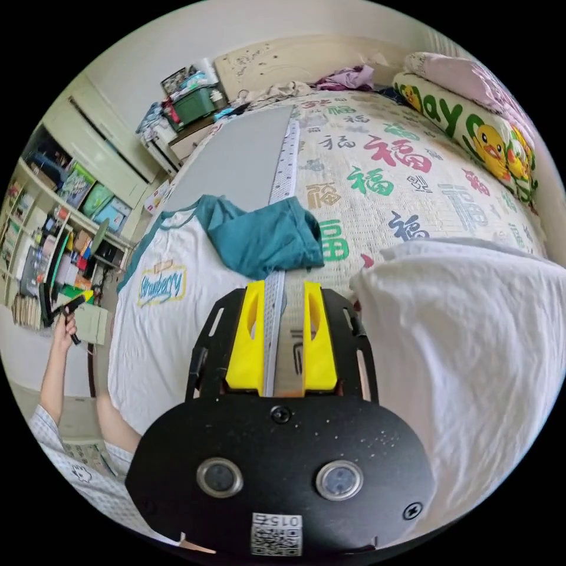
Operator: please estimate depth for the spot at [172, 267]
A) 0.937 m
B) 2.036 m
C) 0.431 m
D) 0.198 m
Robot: C) 0.431 m
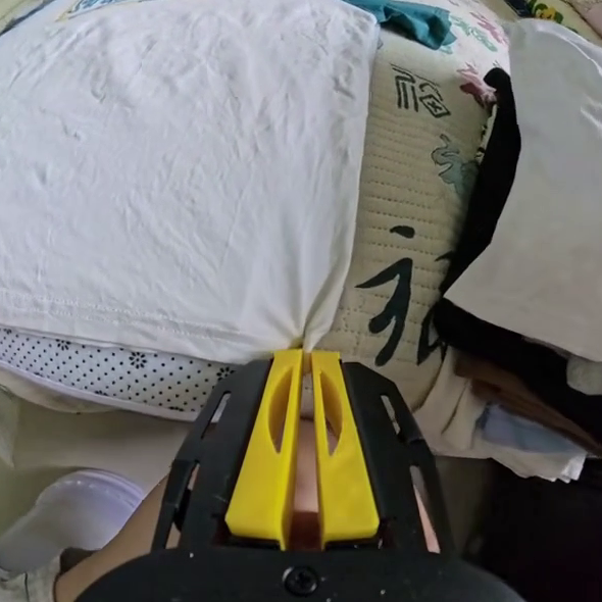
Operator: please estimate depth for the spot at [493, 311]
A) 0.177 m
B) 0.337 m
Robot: A) 0.177 m
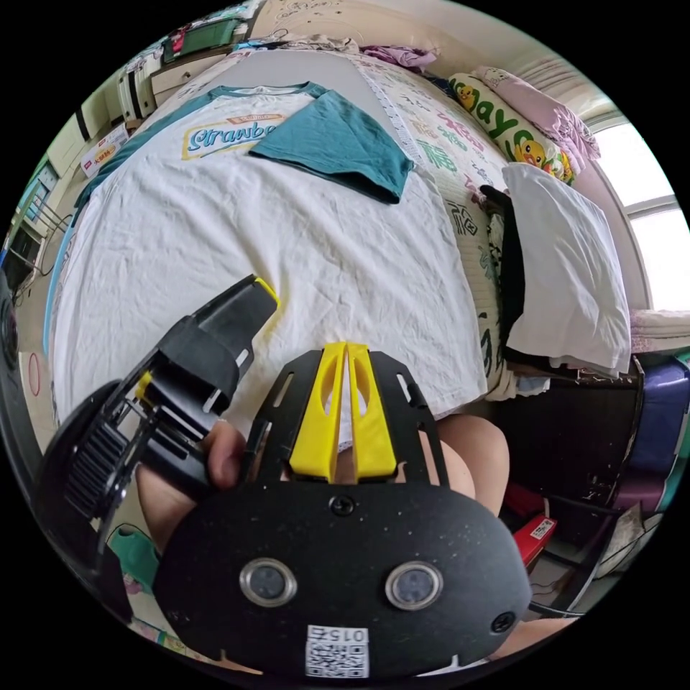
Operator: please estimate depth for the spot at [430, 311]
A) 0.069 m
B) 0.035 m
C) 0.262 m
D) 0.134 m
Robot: C) 0.262 m
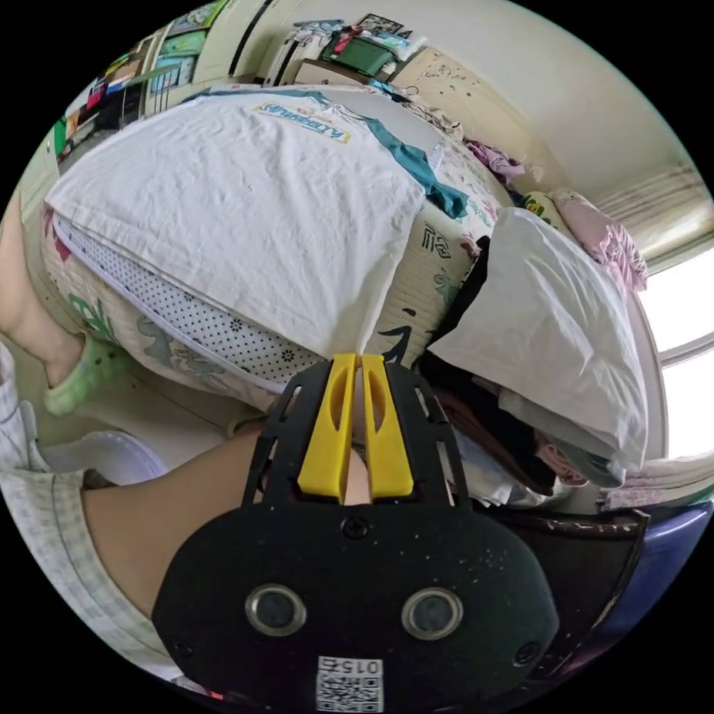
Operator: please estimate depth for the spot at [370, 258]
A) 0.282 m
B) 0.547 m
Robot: A) 0.282 m
